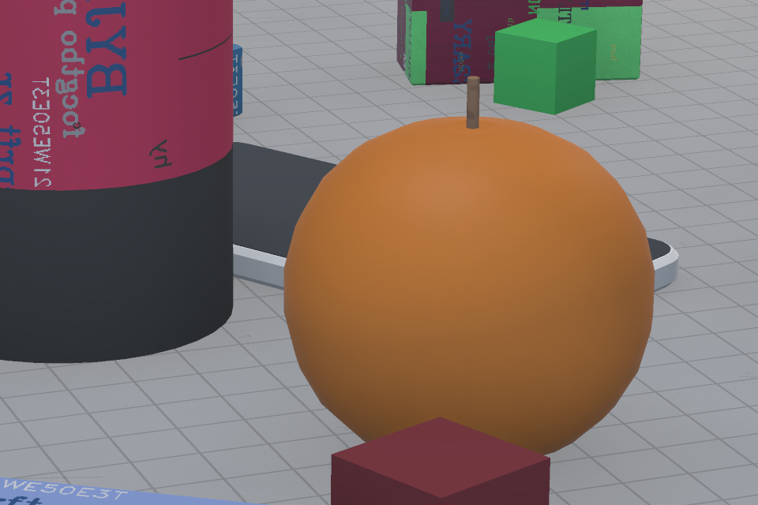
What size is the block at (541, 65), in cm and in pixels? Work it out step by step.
True span ≈ 3.0 cm
Opposite edges: (495, 64), (596, 68)
Span in pixels = √((596 - 495)² + (68 - 64)²) = 101 px
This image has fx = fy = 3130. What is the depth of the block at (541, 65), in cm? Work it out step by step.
Depth = focal length · true span / span in pixels = 3130 · 3.0 / 101 = 93.0 cm
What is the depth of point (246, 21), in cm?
99.4
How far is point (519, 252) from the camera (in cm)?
60.0
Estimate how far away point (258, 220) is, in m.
0.767
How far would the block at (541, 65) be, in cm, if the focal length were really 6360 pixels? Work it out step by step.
Depth = focal length · true span / span in pixels = 6360 · 3.0 / 101 = 188.9 cm
